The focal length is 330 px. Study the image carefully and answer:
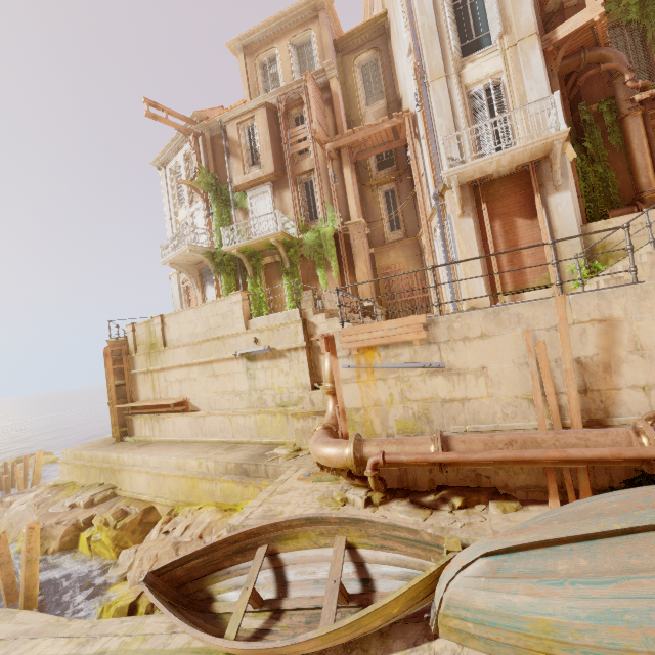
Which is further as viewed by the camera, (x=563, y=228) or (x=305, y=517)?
(x=563, y=228)

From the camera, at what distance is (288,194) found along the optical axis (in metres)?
18.3

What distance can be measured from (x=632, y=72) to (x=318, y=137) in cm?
1175

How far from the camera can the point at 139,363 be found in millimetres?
16062

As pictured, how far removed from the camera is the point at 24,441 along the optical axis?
47.2m

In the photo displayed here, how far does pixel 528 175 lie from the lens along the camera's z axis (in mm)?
10648

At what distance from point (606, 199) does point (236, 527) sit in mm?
14985

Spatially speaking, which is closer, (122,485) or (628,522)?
(628,522)

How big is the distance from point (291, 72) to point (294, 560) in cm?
2205

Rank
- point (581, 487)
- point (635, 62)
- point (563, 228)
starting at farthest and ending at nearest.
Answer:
1. point (635, 62)
2. point (563, 228)
3. point (581, 487)

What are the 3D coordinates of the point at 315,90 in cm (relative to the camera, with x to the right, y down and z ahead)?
(-59, -1187, 1641)

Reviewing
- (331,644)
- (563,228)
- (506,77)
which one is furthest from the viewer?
(506,77)

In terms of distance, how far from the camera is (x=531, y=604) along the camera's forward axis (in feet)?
10.5

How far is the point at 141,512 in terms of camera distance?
11.7 m

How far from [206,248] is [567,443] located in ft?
61.0

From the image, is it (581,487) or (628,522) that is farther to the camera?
(581,487)

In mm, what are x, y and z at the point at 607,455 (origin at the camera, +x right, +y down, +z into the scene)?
(3779, 1734, 4422)

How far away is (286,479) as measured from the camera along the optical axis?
811 centimetres

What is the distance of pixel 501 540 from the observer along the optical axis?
3.53m

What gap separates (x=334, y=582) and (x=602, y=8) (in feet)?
52.8

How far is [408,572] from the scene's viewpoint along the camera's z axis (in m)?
4.71

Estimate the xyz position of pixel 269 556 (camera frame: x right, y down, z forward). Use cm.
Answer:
(-104, 412, 589)

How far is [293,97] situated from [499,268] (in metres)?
14.9
